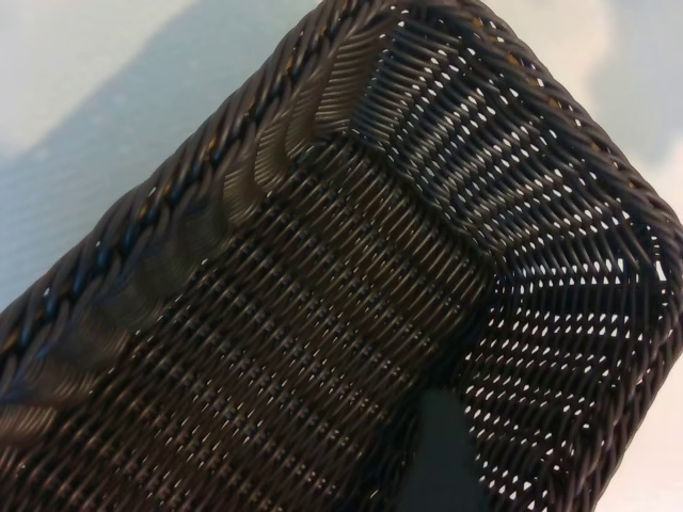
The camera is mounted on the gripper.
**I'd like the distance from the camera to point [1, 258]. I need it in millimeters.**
Somewhere near 251 mm.

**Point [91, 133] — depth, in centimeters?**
About 26.8 cm.

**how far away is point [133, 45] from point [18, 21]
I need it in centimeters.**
Close to 5.0 cm.

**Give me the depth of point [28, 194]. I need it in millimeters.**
Approximately 257 mm.

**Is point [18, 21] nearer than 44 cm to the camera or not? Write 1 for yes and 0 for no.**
1

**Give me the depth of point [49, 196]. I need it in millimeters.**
That's 260 mm.

